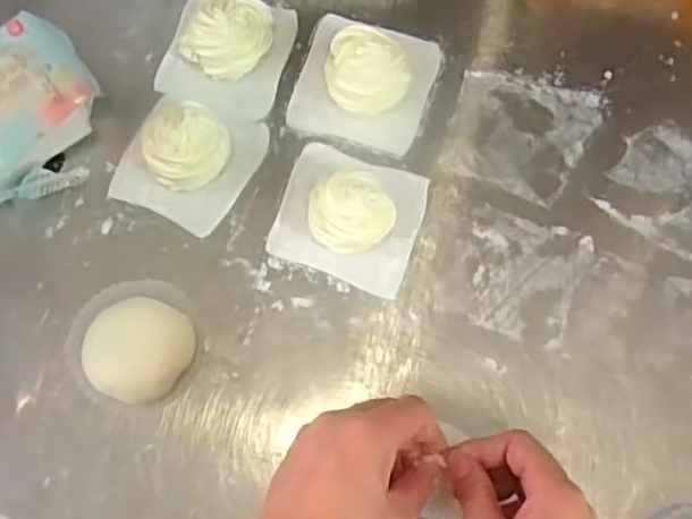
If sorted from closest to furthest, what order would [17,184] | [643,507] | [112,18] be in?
[643,507]
[17,184]
[112,18]

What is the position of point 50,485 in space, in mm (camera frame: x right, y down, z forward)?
(-205, 157, 509)

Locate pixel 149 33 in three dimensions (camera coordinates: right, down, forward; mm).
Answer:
(-161, -185, 601)

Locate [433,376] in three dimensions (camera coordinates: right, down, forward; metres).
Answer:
(0.062, 0.083, 0.517)

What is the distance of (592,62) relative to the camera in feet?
1.927

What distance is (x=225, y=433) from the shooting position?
1.675 ft

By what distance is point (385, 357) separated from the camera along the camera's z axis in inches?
20.51

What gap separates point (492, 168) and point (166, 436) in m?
0.309

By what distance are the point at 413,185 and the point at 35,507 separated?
352 millimetres

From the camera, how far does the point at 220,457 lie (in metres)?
0.507

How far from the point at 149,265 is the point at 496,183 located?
0.874ft

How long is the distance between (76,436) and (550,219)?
0.377 m

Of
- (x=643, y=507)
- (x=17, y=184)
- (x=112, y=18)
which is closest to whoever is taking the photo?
(x=643, y=507)

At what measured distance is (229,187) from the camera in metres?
0.558

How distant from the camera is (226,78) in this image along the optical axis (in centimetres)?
58.3

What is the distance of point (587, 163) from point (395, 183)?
14.7 centimetres

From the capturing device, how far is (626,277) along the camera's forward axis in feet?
1.755

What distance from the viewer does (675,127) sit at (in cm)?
56.8

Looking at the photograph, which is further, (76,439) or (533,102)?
(533,102)

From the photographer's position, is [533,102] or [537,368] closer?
[537,368]

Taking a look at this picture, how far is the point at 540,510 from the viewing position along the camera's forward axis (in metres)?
0.360

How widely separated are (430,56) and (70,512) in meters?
0.430

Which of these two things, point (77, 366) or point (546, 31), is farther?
point (546, 31)
